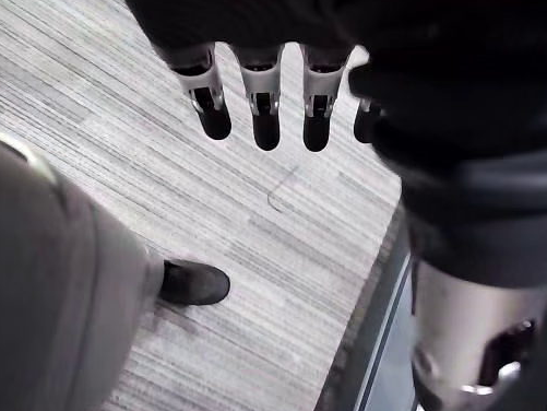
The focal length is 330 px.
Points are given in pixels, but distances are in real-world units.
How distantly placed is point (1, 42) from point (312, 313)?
2.265 ft

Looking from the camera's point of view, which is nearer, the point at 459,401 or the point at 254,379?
the point at 459,401

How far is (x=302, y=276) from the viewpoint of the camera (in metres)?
0.599

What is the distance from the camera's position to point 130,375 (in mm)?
485

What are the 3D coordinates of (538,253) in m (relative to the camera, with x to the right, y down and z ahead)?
(0.053, 0.009, 0.062)

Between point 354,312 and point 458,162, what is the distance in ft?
1.947

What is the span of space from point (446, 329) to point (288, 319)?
0.514 m

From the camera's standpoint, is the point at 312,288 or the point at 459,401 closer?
the point at 459,401

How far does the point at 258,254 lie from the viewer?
0.591 m

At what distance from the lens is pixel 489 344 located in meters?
0.077

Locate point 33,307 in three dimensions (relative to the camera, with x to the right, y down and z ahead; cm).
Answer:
(-10.3, 4.5, 15.2)

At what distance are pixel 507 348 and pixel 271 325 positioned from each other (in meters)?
0.511

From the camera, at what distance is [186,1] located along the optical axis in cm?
7.8

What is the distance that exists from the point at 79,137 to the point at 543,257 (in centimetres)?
64.6

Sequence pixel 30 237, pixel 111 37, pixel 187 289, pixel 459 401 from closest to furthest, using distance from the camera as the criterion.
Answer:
1. pixel 459 401
2. pixel 30 237
3. pixel 187 289
4. pixel 111 37

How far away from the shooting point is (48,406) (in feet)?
0.563

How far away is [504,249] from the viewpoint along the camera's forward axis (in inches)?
2.46

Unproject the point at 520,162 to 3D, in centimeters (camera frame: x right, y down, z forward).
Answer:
(4.2, -0.7, 5.3)

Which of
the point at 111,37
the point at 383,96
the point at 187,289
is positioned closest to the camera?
the point at 383,96

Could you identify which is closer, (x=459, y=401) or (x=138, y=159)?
(x=459, y=401)

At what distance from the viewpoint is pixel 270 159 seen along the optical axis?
661mm

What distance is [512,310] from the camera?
70 millimetres

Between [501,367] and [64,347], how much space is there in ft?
0.647
